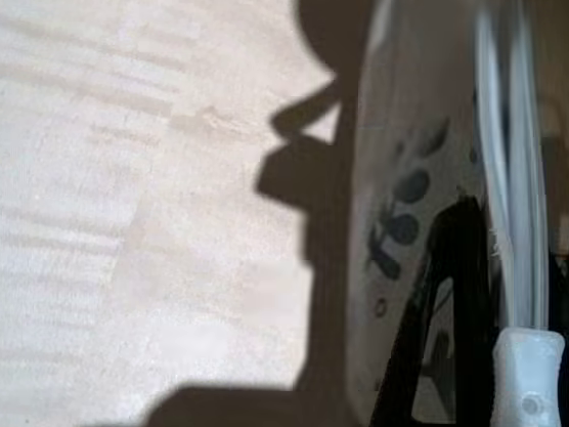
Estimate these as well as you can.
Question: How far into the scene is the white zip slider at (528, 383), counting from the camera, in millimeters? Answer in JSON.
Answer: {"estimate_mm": 68}

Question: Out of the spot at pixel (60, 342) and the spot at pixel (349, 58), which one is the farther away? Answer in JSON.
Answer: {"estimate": "spot at pixel (349, 58)"}

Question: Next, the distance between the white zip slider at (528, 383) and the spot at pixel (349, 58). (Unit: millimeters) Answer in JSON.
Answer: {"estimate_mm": 240}

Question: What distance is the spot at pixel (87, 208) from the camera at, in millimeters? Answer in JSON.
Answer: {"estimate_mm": 259}

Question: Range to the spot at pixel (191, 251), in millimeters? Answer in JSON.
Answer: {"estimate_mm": 258}

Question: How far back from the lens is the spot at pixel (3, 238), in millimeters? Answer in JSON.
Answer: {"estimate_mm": 252}

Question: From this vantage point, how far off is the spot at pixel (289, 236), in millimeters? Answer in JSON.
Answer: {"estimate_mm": 265}

